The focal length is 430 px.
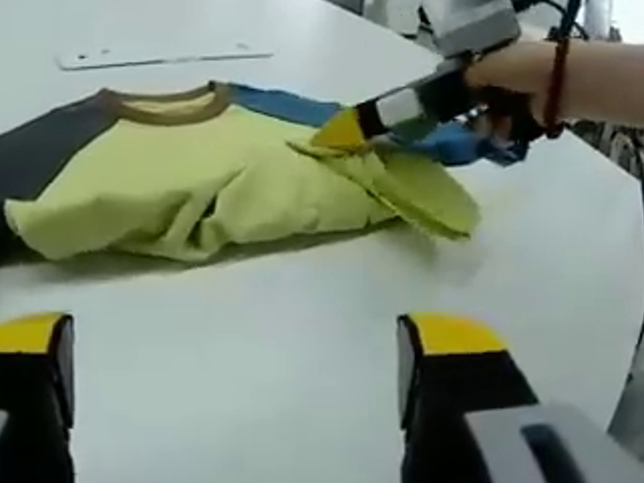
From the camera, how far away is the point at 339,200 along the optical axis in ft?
0.989

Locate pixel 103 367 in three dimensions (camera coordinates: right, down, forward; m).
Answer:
(-0.098, 0.065, 0.177)

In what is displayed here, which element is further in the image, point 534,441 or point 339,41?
point 339,41

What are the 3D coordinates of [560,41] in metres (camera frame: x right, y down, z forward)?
(0.171, -0.120, 0.234)

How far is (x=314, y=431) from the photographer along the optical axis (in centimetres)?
18.9

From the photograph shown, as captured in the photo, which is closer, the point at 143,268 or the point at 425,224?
the point at 143,268

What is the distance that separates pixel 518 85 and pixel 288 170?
0.178m

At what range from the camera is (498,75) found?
26.1 centimetres

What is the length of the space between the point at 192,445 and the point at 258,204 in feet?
0.521

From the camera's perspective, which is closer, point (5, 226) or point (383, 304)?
point (5, 226)

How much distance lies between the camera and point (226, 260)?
0.825 ft

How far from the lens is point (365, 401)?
0.209 metres

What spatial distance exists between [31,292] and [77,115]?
19.3 centimetres

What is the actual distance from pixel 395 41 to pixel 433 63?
0.383ft

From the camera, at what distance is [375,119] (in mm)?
310

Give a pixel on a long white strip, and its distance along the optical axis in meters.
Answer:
(162, 57), 0.454 meters

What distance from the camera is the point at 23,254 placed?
20.1cm

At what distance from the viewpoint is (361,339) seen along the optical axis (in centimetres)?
23.8
